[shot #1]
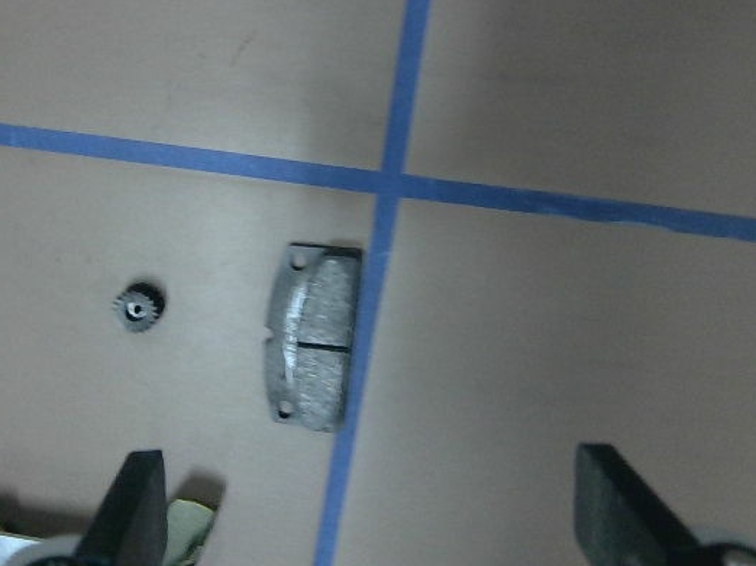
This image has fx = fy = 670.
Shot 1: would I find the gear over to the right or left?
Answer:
left
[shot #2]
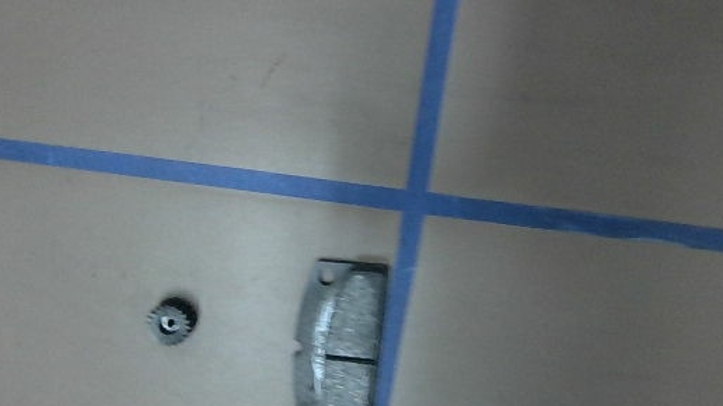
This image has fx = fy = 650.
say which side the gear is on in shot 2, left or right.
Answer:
left
